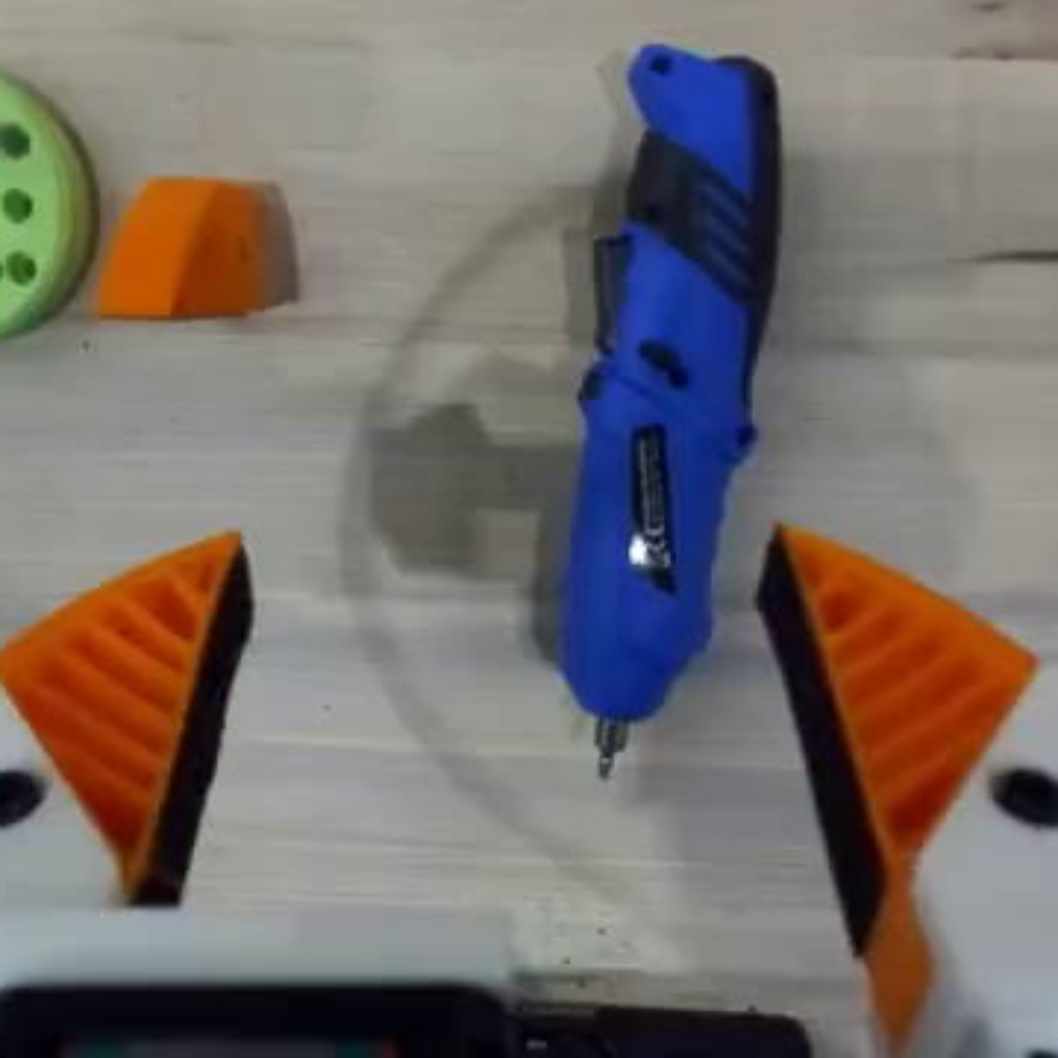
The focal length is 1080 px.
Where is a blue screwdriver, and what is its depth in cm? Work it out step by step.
Position in the image: (689, 254)
Opposite edges: (638, 721), (705, 60)
Size in pixels = √((705 − 638)² + (721 − 60)²) = 664 px
Physical size ≈ 19.7 cm
Depth = focal length × physical size ÷ size in pixels = 1080 × 19.7 ÷ 664 = 32.0 cm
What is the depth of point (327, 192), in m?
0.348
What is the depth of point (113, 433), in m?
0.367
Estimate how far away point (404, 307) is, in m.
0.354
